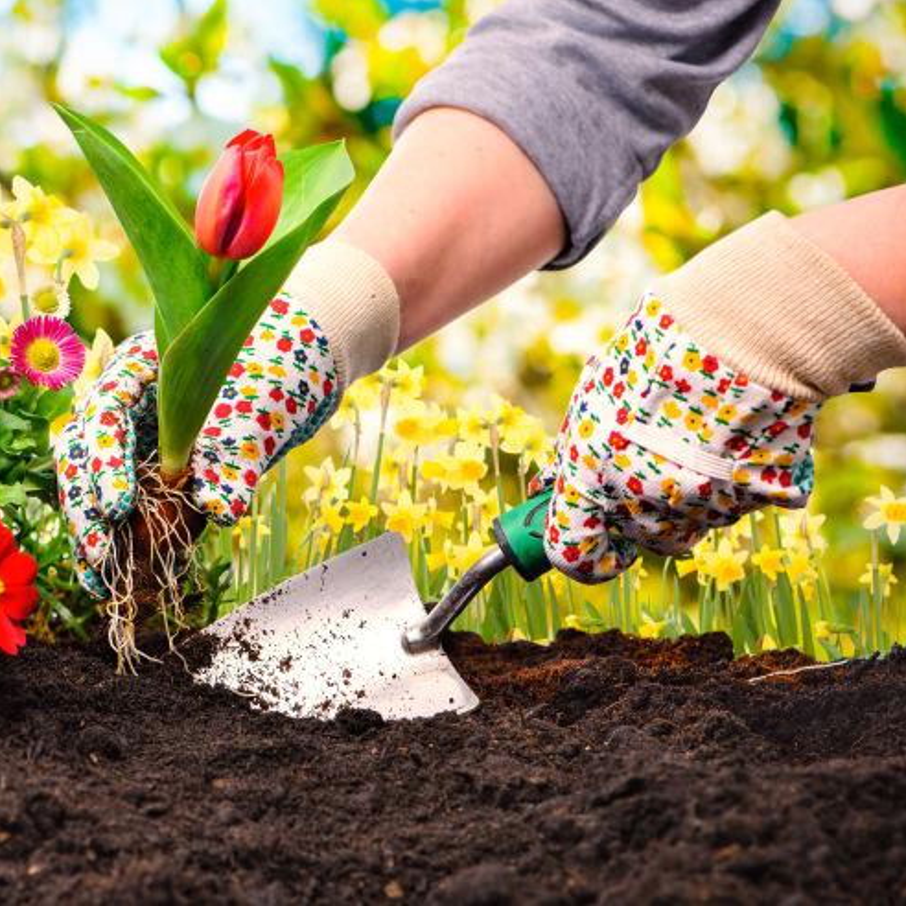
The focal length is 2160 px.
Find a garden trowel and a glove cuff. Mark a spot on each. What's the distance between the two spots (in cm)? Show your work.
Garden trowel: at (363, 628), depth ≈ 94.9 cm
Glove cuff: at (783, 312), depth ≈ 82.1 cm
Gap in the image plane ≈ 20.0 cm
Depth gap = 94.9 - 82.1 = 12.8 cm
Distance = √(gap in the image plane² + depth gap²) = √(20.0² + 12.8²) = 23.7 cm
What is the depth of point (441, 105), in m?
1.002
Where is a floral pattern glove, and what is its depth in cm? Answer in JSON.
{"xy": [223, 448], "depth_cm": 90.3}
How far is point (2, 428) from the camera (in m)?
0.903
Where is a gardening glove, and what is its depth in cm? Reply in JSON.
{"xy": [711, 398], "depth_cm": 83.7}
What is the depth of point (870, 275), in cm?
82.1
